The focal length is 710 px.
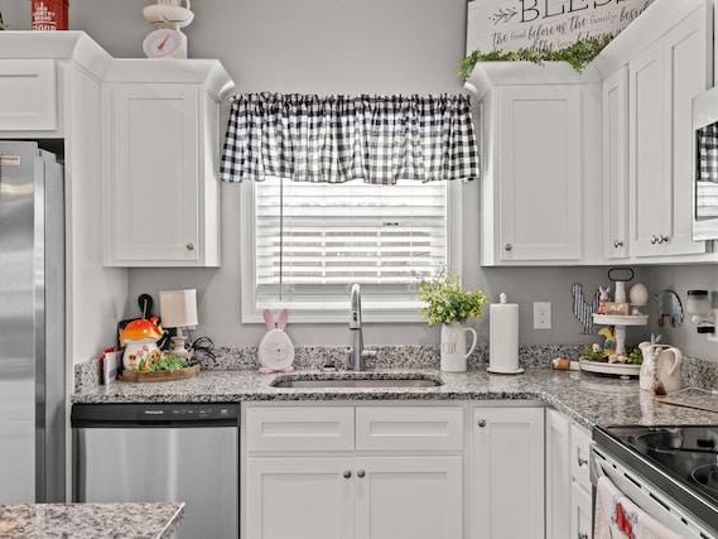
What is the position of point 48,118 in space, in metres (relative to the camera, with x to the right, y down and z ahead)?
(-1.19, -0.58, 2.75)

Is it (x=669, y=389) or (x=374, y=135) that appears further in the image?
(x=374, y=135)

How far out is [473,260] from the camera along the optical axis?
11.1 feet

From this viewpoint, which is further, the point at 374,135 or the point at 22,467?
the point at 374,135

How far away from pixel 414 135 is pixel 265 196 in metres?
0.78

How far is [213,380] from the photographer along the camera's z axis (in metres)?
3.06

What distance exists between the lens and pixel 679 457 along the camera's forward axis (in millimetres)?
1757

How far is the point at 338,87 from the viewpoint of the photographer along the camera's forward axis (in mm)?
3402

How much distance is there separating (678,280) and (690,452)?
4.57ft

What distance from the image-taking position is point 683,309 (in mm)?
2983

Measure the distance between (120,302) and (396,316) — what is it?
128 centimetres

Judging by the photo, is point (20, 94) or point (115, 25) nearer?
point (20, 94)

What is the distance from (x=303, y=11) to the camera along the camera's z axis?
134 inches

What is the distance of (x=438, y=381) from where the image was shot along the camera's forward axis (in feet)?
10.1

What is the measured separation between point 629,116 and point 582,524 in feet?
5.05

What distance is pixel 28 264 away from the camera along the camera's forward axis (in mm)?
2507

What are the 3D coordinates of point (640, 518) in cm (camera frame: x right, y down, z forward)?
(65, 58, 163)

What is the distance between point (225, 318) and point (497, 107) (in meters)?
1.60

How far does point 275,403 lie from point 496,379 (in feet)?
3.11

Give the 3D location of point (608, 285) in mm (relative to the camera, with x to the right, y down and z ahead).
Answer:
(1202, 79, 3372)

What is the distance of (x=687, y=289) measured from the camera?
9.65 ft
